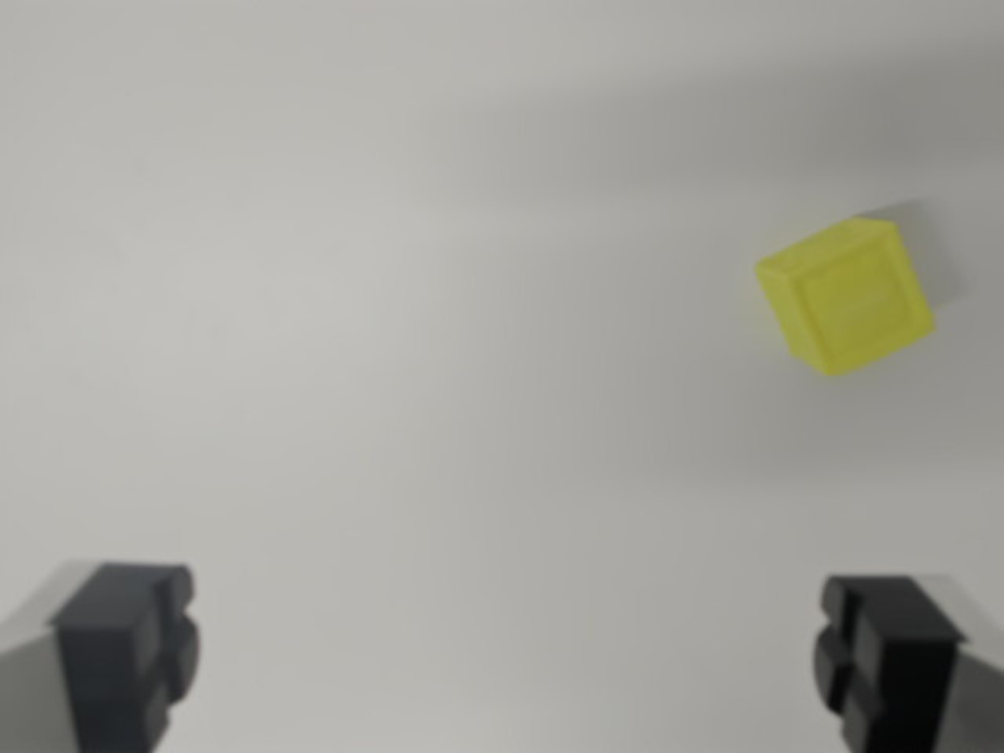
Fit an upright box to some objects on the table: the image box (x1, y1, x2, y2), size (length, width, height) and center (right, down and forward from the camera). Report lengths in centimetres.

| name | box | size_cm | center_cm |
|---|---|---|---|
| yellow cube | [756, 218, 935, 375] | [6.3, 6.2, 5.1] | [16.6, -4.1, 39.1] |

